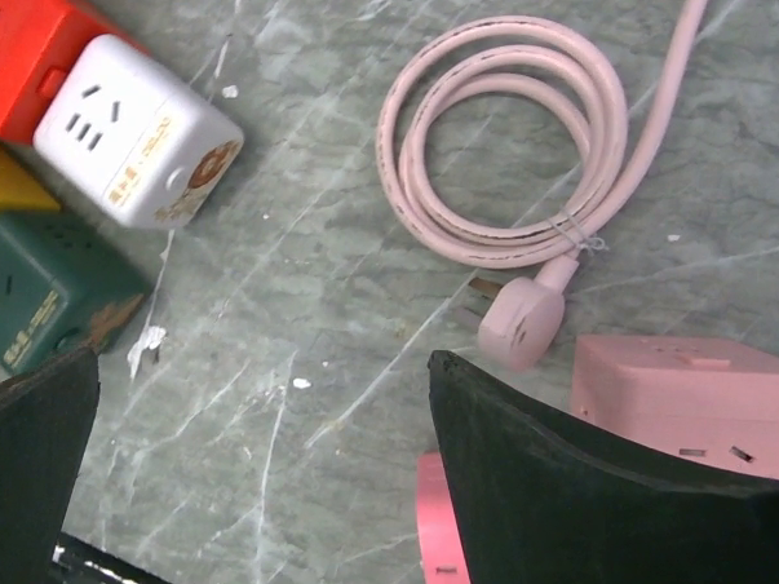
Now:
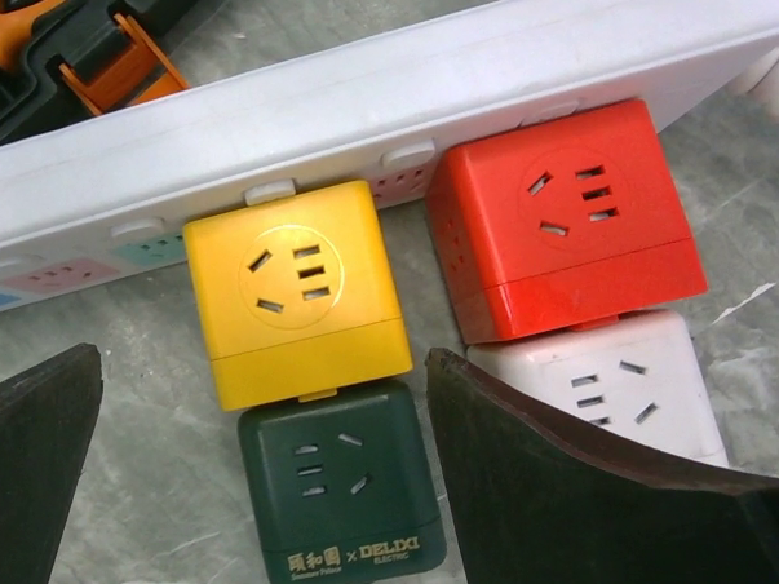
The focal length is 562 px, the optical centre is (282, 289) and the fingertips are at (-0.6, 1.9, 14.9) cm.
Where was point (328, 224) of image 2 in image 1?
out of view
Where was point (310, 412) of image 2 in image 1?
out of view
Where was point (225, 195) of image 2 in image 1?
out of view
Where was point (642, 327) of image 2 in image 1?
[81, 63]
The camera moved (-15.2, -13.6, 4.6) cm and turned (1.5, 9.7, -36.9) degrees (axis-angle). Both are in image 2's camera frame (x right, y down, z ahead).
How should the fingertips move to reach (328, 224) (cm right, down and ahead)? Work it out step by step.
Match in image 1: out of view, so can't triangulate
Depth by eye ≈ 16.6 cm
Right of the camera = (x − centre x) × depth ÷ focal length = (328 − 282) × 16.6 ÷ 562 = 1.4 cm
Down from the camera = (y − centre y) × depth ÷ focal length = (224 − 289) × 16.6 ÷ 562 = -1.9 cm
Offset = (right, down, depth) − fingertips = (1.4, -1.9, 16.6) − (-0.6, 1.9, 14.9) = (2.0, -3.8, 1.7) cm
Would closing now pinch that exact spot? no
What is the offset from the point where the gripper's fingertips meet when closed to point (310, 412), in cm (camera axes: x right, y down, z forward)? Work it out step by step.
Match in image 1: out of view, so can't triangulate
Depth by eye ≈ 17.2 cm
Right of the camera = (x − centre x) × depth ÷ focal length = (310 − 282) × 17.2 ÷ 562 = 0.9 cm
Down from the camera = (y − centre y) × depth ÷ focal length = (412 − 289) × 17.2 ÷ 562 = 3.8 cm
Offset = (right, down, depth) − fingertips = (0.9, 3.8, 17.2) − (-0.6, 1.9, 14.9) = (1.5, 1.9, 2.3) cm
Would closing now pinch that exact spot? no
